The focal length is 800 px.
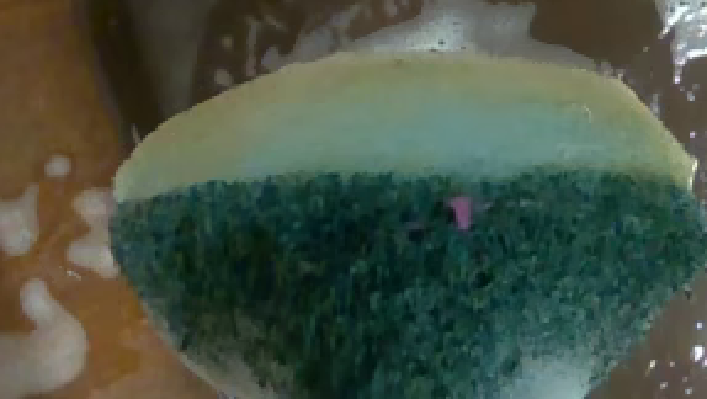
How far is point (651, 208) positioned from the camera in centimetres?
7.5

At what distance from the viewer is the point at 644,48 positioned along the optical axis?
27.1 centimetres

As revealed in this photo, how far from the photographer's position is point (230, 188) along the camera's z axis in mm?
75

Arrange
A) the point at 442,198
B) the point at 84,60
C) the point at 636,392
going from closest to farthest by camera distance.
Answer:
the point at 442,198, the point at 84,60, the point at 636,392

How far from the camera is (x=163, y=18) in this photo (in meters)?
0.247

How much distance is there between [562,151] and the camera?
74mm

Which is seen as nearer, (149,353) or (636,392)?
(149,353)

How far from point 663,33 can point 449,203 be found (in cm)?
23.1

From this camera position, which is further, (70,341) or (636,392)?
(636,392)

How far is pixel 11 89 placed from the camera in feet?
0.816

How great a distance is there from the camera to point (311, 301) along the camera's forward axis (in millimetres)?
73

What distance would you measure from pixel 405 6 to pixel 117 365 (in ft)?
0.496

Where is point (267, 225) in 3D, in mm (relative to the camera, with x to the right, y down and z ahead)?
(-8, 2, 74)

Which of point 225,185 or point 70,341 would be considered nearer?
point 225,185

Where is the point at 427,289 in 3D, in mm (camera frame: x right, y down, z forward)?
(7, 8, 72)

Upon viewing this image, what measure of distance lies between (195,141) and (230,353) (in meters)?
0.021

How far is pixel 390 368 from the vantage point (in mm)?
72

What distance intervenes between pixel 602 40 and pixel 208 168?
0.222 m

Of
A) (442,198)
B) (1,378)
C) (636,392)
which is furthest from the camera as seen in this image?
(636,392)

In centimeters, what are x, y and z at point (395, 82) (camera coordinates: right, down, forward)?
(0.4, -1.2, 7.9)

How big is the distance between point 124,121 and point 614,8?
16.6 centimetres

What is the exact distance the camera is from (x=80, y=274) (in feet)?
0.872
